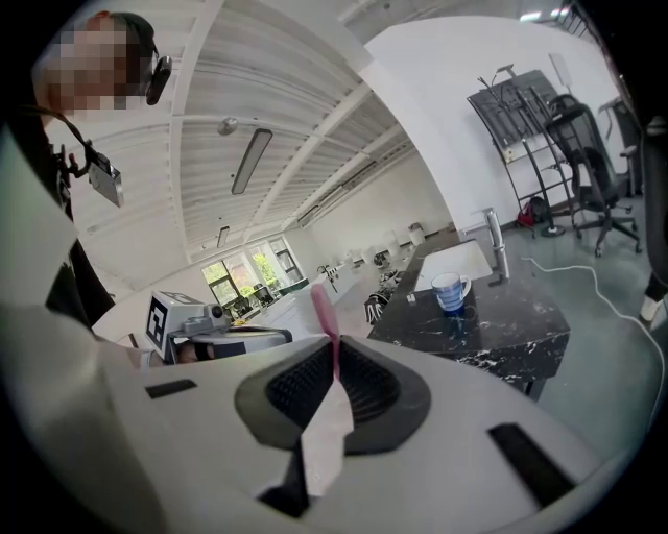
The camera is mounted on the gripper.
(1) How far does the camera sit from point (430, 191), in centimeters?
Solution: approximately 403.6cm
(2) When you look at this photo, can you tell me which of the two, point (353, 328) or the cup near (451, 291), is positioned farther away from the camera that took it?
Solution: point (353, 328)
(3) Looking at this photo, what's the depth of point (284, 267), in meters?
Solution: approximately 5.457m
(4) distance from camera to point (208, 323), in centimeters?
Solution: approximately 16.6cm
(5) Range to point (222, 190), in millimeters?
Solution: approximately 2228mm
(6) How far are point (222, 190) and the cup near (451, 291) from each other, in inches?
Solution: approximately 126.3in
